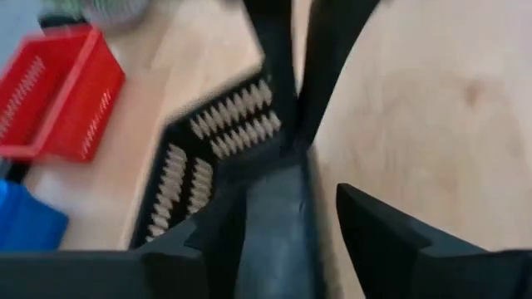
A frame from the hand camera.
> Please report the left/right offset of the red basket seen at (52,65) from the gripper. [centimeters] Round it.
Left by 28 centimeters
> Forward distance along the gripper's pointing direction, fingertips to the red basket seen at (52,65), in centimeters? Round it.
Approx. 25 centimeters
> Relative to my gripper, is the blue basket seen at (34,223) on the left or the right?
Left
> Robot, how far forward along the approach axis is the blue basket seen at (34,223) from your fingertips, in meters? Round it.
Approx. 0.10 meters
